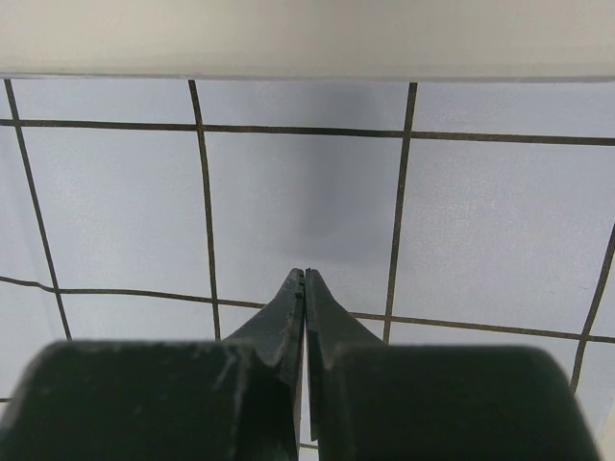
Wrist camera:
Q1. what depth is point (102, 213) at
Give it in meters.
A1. 0.174 meters, roughly.

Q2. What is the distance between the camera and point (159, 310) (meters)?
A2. It's roughly 0.187 meters from the lens.

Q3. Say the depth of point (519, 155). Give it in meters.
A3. Depth: 0.144 meters.

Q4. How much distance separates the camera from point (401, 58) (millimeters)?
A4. The camera is 137 millimeters from point (401, 58).

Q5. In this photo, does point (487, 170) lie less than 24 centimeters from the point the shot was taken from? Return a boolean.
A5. True

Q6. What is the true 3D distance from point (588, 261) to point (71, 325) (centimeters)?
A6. It comes to 25.1 centimeters.

